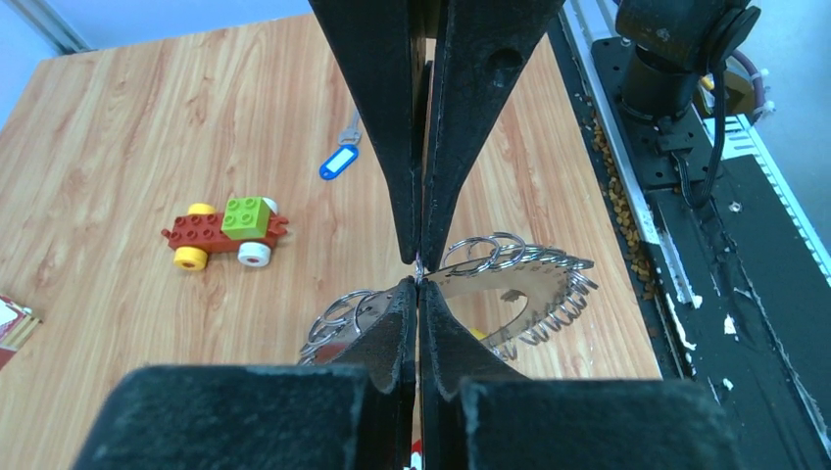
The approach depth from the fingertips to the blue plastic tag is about 26.2 cm.
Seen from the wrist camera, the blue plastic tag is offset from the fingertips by 8.4 cm left.
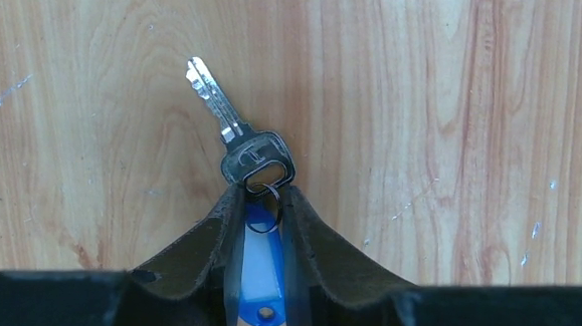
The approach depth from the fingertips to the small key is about 0.7 cm.
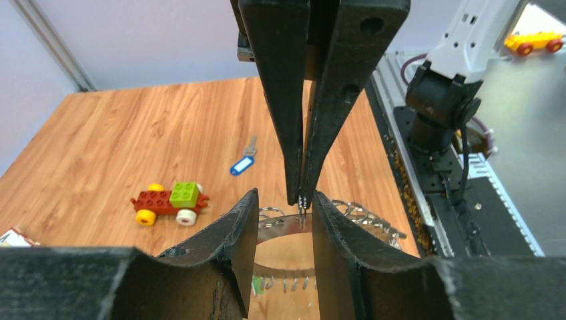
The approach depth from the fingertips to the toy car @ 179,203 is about 13.2 cm.
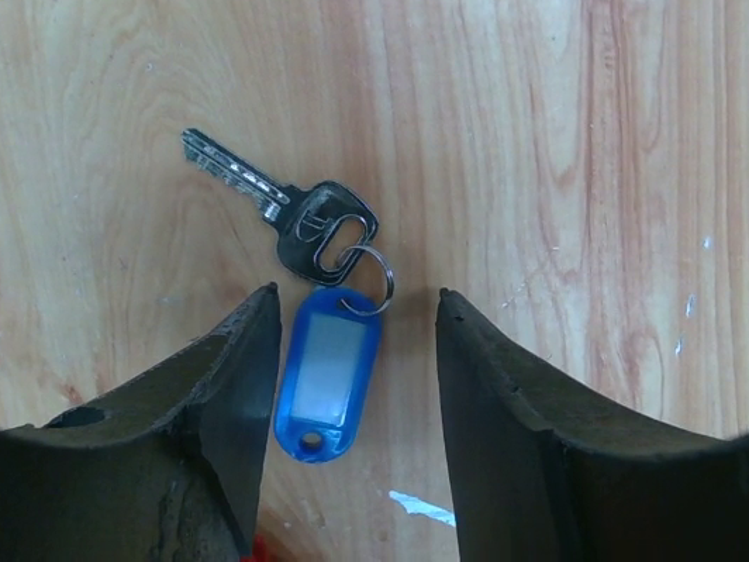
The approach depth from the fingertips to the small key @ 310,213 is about 1.7 cm.
